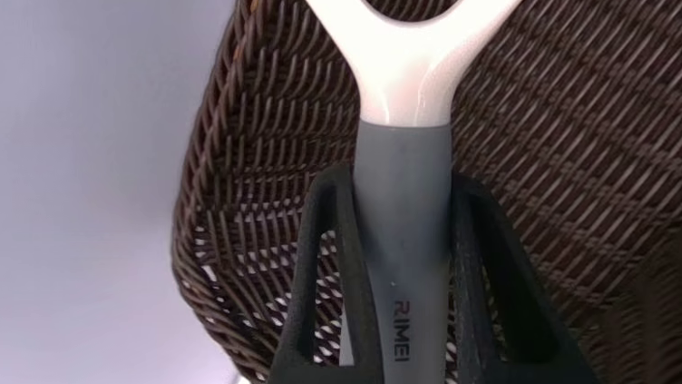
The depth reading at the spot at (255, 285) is 10.9 in.
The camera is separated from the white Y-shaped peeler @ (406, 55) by 4.0 in.
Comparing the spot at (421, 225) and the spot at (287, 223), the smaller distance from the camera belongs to the spot at (421, 225).
